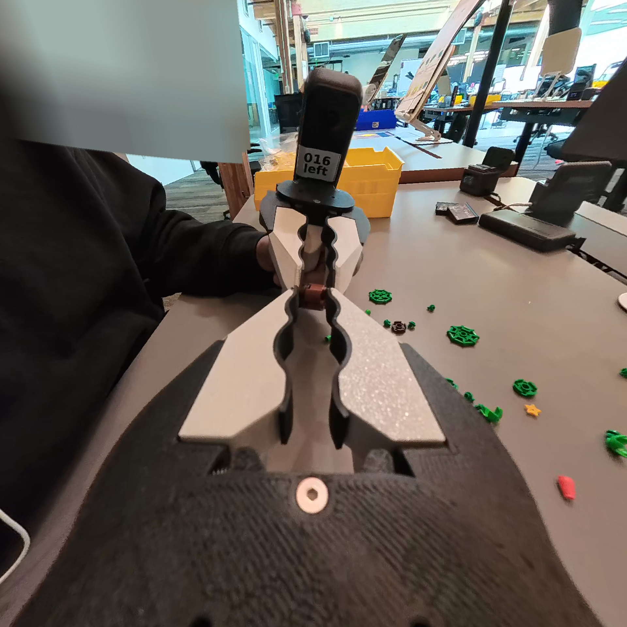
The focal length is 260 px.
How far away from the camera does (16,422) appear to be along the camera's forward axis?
0.167 m

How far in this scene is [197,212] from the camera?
2986mm

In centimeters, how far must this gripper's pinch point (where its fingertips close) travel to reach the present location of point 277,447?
12.9

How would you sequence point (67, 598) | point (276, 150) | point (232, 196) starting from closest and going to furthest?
point (67, 598) < point (276, 150) < point (232, 196)

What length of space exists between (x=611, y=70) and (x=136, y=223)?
6214mm

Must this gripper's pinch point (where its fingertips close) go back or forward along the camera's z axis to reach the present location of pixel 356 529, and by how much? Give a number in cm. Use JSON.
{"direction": "back", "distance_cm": 10.7}

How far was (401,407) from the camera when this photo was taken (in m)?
0.071

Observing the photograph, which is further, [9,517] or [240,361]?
[9,517]

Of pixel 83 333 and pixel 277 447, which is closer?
pixel 277 447

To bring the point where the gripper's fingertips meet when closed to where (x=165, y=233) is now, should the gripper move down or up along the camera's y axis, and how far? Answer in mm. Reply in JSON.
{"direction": "up", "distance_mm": 102}

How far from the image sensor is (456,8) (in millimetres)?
1037

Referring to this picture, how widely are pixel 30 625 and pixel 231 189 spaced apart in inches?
82.70

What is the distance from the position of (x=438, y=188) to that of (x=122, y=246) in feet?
2.350

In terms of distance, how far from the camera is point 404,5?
4.633m

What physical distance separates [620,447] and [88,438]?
39.2 centimetres

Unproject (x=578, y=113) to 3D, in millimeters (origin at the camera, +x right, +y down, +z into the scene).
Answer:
(1784, -1348, 1773)

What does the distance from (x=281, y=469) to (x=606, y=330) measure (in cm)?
34.7

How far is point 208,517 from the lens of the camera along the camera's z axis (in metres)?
0.047

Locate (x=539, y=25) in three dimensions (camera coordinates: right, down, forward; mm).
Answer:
(3518, -4483, 4092)

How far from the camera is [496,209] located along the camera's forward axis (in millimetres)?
517

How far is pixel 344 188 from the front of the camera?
51.4 centimetres

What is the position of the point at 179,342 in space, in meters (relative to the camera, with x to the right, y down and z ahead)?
(-0.153, 0.032, 0.299)

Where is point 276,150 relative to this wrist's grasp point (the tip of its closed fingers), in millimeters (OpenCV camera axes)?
(-85, -363, 457)

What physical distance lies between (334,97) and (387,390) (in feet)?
0.715

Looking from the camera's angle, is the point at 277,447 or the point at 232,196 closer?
the point at 277,447

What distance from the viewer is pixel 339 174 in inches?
9.98

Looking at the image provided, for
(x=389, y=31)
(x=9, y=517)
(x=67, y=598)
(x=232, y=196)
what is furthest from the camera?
(x=389, y=31)
